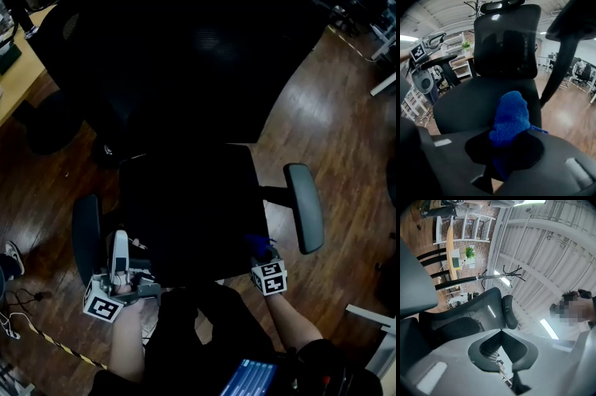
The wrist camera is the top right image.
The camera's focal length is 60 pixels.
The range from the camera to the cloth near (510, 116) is 8.1 cm.
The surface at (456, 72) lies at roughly 250.5 cm from the camera.
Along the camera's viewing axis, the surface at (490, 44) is 31.2 cm out.
